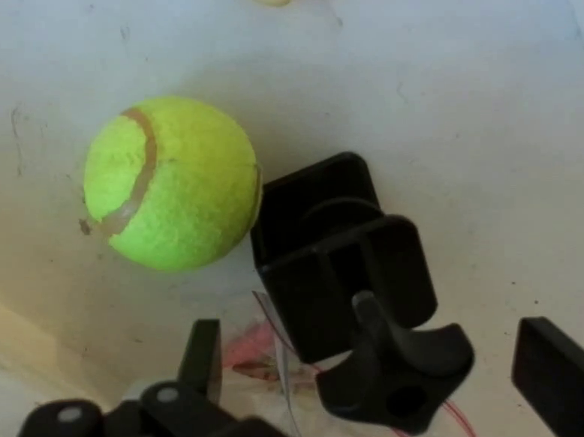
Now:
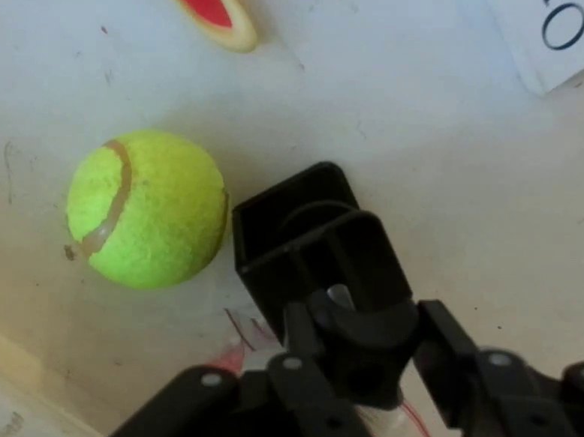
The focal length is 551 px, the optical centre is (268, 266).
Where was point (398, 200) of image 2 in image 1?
[437, 170]
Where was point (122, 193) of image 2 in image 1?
[147, 171]
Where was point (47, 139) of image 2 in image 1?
[58, 104]
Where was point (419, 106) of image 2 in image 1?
[468, 66]
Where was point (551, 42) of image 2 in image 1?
out of view
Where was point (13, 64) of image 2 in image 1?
[19, 19]
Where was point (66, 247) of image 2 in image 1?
[81, 221]
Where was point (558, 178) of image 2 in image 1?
out of view
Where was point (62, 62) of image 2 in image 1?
[73, 17]
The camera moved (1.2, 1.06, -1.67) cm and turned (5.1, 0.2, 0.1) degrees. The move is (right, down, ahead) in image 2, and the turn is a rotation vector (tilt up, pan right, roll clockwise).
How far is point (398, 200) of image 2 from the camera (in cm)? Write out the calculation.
In image 1: (437, 170)
Lens distortion: small
Corrected for the turn = (437, 170) rotated by (-5.1, -0.2, -0.1) degrees = (433, 220)
Disparity in x = 433 - 398 = 35 px
Pixels from centre = 433 - 268 = 165 px
Depth = (focal length * move right - pixels from centre * move ahead) / disparity = (551 * 1.2 - 165 * (-1.67)) / 35 = (661.2 - (-275.55)) / 35 = 936.75 / 35 = 26.8 cm
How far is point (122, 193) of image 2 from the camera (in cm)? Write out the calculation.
In image 1: (147, 171)
Lens distortion: small
Corrected for the turn = (147, 171) rotated by (-5.1, -0.2, -0.1) degrees = (146, 221)
Disparity in y = 221 - 193 = 28 px
Pixels from centre = 221 - 266 = -45 px
Depth = (focal length * move down - pixels from centre * move ahead) / disparity = (551 * 1.06 - (-45) * (-1.67)) / 28 = (584.06 - 75.15) / 28 = 508.91 / 28 = 18.2 cm
